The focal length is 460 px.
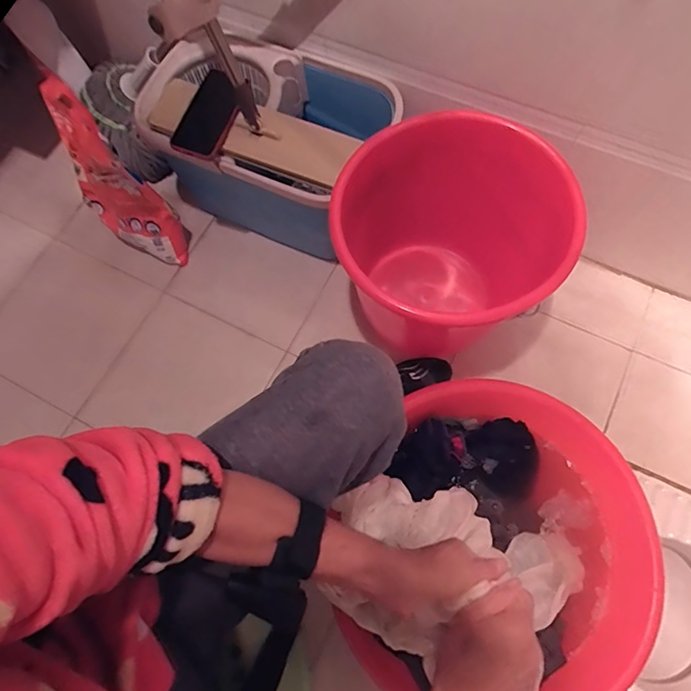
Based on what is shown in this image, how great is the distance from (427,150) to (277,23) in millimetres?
400

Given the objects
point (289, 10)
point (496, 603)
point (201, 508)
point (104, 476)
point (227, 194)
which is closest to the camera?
point (104, 476)

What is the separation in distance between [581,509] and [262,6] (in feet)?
3.279

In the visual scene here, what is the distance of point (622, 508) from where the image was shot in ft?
2.351

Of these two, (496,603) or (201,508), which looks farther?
(496,603)

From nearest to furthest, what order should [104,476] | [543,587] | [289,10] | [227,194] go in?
1. [104,476]
2. [543,587]
3. [289,10]
4. [227,194]

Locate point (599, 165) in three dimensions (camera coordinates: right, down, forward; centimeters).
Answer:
(43.8, -31.0, 78.7)

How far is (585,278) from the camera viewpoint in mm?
952

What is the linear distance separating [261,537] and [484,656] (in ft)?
0.696

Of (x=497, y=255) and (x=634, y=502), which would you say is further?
(x=497, y=255)

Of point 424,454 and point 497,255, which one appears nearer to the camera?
point 424,454

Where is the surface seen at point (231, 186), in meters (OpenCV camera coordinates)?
(-0.288, -0.400, 1.149)

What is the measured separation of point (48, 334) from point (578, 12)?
117.6 centimetres

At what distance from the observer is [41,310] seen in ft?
3.457

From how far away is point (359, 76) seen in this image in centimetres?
90.6

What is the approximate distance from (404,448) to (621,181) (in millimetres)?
604

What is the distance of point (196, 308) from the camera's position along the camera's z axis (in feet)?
3.230

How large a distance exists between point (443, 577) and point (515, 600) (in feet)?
0.252

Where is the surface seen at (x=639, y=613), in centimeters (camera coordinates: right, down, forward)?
(41.1, 37.5, 63.8)

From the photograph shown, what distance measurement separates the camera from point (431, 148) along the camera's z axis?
0.736 meters

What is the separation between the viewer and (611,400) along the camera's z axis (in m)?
0.891

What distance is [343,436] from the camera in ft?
1.239

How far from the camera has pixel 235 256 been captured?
3.424ft
